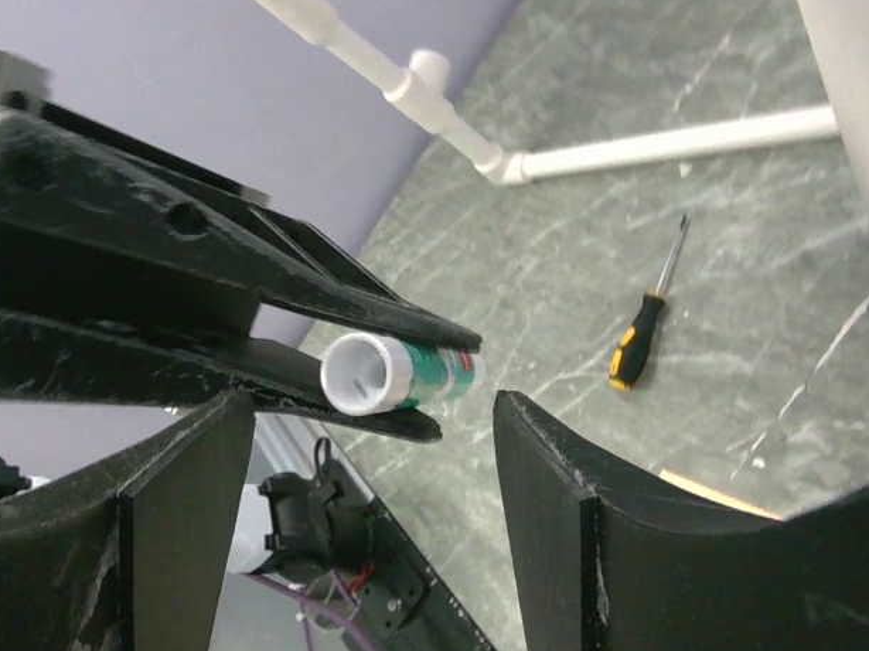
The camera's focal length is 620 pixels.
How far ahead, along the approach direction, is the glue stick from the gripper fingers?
0.2 inches
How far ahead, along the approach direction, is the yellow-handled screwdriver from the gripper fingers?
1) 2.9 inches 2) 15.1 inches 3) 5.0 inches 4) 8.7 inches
4
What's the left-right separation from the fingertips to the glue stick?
right: 0.1 inches
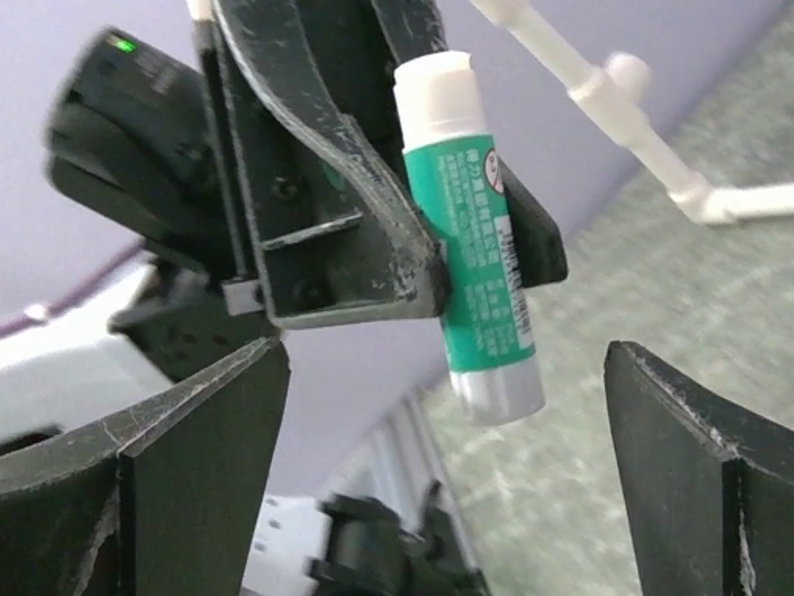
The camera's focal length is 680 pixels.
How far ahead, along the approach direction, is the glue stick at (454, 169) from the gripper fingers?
0.9 inches
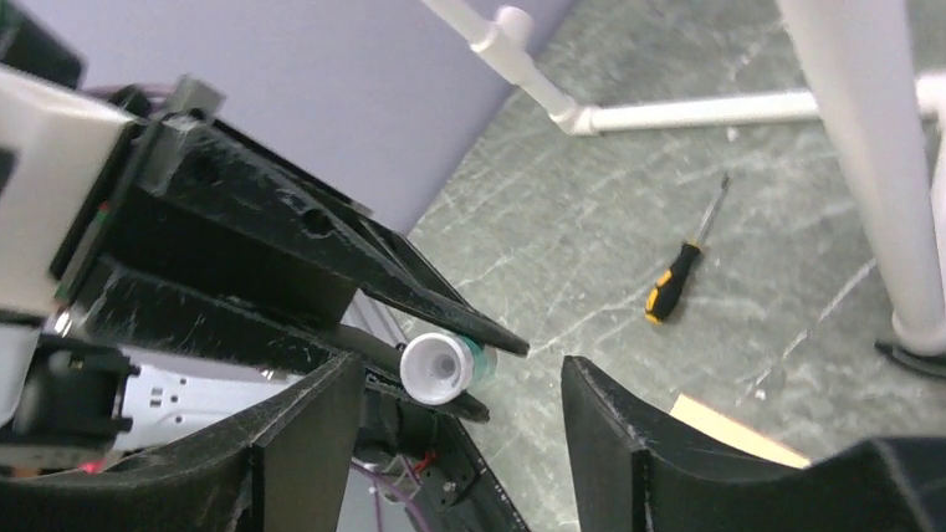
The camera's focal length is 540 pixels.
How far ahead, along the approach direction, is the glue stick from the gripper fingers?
0.3 inches
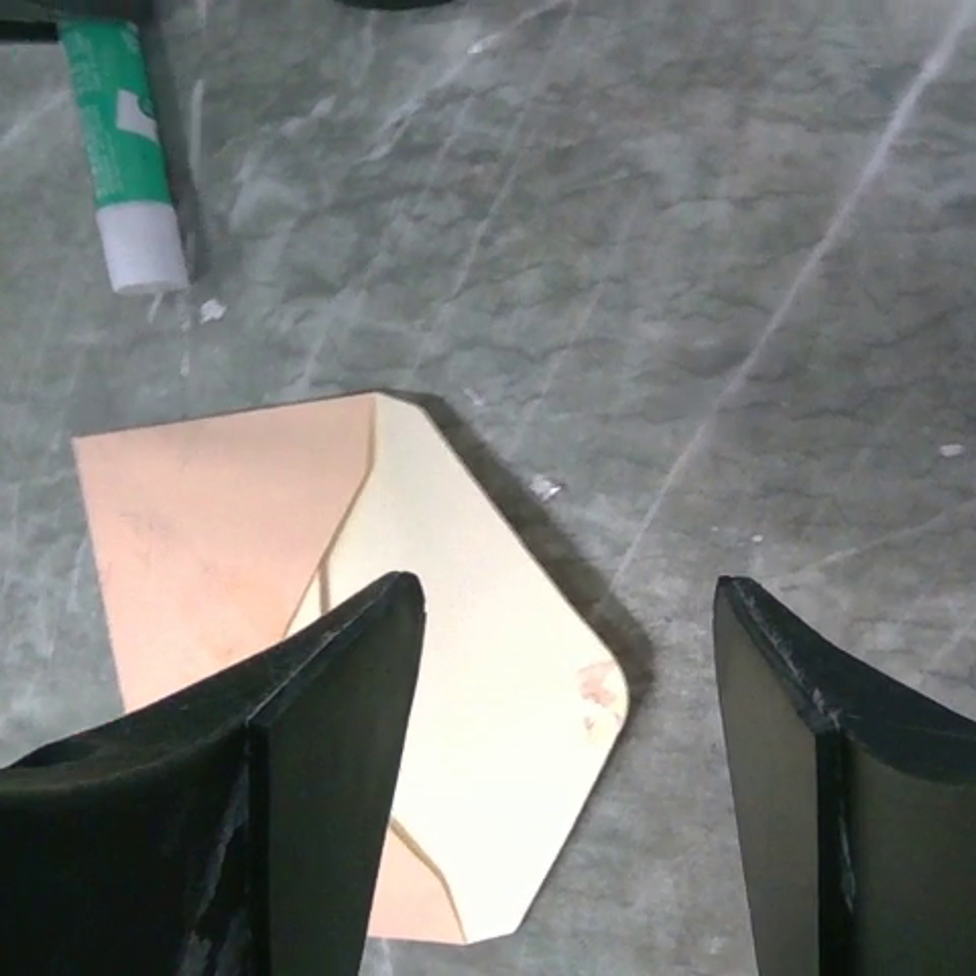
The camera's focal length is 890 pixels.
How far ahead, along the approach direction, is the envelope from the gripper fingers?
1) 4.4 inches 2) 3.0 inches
2
